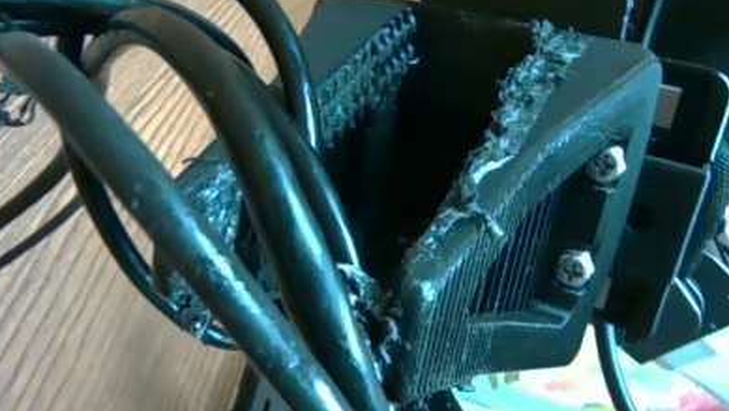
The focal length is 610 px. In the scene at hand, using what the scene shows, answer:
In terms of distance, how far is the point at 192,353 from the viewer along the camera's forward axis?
1.579 feet

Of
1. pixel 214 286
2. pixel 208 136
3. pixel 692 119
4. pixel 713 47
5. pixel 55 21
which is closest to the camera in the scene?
pixel 214 286

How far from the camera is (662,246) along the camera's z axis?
13.1 cm

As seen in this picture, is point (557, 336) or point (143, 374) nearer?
point (557, 336)

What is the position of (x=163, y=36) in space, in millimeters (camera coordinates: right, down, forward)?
(-25, -21, 77)

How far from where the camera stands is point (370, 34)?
119 millimetres

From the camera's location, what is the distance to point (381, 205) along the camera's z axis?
0.14 m

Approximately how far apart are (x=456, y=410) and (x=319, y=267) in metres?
0.03

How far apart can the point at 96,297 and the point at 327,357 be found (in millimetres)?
407

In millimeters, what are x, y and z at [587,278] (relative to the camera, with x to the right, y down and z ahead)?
(40, 13, 106)

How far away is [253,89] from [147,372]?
0.42m

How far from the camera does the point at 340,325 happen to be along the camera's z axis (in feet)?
0.23

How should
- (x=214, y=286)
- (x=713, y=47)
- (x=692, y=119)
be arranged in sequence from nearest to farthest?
(x=214, y=286)
(x=692, y=119)
(x=713, y=47)

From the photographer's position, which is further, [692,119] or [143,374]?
[143,374]

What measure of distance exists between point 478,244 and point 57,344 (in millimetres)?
385

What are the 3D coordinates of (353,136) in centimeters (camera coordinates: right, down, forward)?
(-0.2, -1.4, 12.0)

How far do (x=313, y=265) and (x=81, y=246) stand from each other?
41.2 centimetres

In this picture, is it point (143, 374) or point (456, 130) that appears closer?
point (456, 130)

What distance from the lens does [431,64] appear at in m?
0.13

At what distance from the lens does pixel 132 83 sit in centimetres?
52.9

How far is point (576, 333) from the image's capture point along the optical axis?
10.9cm

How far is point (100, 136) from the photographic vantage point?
6.4 cm

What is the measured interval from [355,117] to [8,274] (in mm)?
349
